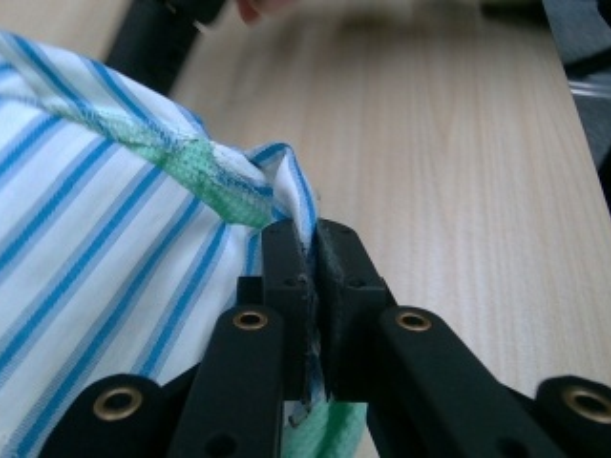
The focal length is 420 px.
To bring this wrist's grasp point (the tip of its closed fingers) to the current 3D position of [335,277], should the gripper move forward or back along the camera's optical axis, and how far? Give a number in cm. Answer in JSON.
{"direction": "back", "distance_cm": 3.3}

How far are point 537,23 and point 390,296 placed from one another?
0.825 feet

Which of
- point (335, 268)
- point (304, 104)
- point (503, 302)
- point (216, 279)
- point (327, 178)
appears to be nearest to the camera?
point (335, 268)

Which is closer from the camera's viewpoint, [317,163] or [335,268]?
[335,268]

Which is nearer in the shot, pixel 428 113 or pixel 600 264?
pixel 600 264

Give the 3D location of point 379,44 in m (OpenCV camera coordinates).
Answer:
(0.040, -0.103, 0.235)

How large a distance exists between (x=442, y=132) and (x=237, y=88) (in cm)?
10.2

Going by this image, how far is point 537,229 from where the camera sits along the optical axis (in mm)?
178

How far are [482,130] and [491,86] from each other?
34 mm

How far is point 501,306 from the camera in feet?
0.521

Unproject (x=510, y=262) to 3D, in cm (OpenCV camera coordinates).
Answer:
(8.0, 1.3, 16.9)

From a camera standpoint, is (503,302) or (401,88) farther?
(401,88)

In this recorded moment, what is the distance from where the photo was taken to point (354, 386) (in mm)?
79

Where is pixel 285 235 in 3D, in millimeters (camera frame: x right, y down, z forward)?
(-5, 2, 98)

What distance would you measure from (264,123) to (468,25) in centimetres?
14.4

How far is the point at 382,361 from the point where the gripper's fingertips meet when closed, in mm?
48

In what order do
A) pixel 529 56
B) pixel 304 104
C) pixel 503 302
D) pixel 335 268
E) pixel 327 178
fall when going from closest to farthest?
pixel 335 268 → pixel 503 302 → pixel 327 178 → pixel 304 104 → pixel 529 56

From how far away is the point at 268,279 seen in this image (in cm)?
8.0

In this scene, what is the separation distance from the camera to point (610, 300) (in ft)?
0.539

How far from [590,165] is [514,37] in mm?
95

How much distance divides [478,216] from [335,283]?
12.0 centimetres

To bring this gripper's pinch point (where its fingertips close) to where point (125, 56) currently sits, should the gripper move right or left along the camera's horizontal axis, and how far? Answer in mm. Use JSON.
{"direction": "left", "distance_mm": 68}

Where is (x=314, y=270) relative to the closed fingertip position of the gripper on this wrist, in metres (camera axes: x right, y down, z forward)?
(0.002, 0.002, -0.018)

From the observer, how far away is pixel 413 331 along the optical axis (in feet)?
0.230

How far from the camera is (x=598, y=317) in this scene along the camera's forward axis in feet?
0.525

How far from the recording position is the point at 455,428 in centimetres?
5.0

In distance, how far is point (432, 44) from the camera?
0.238 metres
